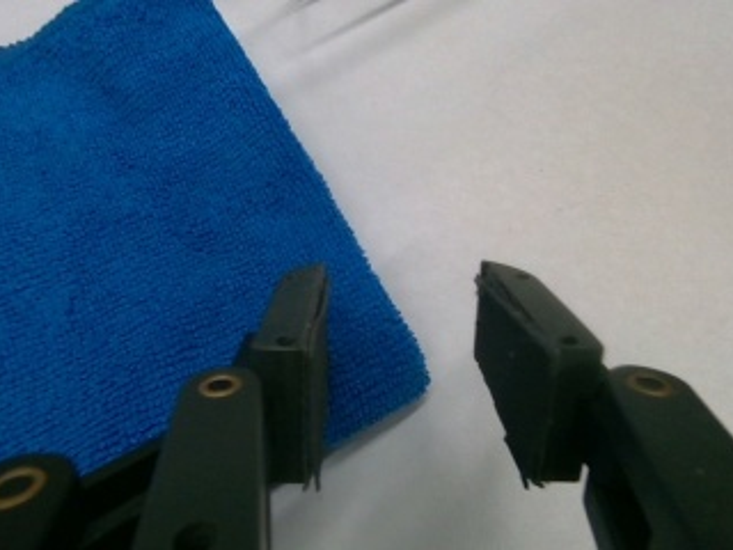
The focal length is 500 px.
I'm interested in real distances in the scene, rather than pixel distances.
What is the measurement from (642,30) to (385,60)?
10.8 cm

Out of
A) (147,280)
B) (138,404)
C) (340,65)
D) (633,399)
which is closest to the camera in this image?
(633,399)

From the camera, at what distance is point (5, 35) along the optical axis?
0.576 ft

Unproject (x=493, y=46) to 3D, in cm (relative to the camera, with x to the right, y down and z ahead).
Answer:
(4.9, -8.8, 19.2)

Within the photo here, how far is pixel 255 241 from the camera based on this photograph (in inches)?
4.68

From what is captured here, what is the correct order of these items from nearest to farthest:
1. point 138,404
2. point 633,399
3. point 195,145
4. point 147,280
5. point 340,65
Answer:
point 633,399, point 138,404, point 147,280, point 195,145, point 340,65

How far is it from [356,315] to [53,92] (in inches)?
4.67

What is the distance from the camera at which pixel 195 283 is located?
10.4 cm

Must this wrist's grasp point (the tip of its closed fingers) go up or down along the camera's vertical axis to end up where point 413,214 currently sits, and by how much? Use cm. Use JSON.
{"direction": "up", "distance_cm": 2.6}

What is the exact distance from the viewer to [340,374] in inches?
3.84

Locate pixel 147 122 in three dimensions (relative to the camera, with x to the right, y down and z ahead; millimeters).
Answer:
(-63, -44, 141)

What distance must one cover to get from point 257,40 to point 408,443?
15.2 centimetres

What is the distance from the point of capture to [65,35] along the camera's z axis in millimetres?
148

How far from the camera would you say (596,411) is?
70 millimetres

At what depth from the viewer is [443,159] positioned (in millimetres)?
165

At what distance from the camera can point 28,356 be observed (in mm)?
94

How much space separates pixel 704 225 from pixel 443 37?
114mm

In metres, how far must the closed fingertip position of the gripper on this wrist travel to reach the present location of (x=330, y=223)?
0.026

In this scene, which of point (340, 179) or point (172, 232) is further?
point (340, 179)

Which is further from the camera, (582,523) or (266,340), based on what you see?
(582,523)

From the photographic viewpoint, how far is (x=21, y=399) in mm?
90

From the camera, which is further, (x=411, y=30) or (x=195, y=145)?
(x=411, y=30)

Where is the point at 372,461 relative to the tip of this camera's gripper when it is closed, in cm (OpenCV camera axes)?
(-0.5, 3.8, 0.7)

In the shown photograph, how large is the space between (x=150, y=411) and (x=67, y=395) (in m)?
0.016

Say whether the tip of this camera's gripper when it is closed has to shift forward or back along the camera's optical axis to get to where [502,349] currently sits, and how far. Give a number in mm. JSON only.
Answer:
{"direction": "back", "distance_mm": 27}

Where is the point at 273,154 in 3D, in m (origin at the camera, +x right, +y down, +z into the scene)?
(-0.026, -0.033, 0.137)

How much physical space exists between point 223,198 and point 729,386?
14.7 centimetres
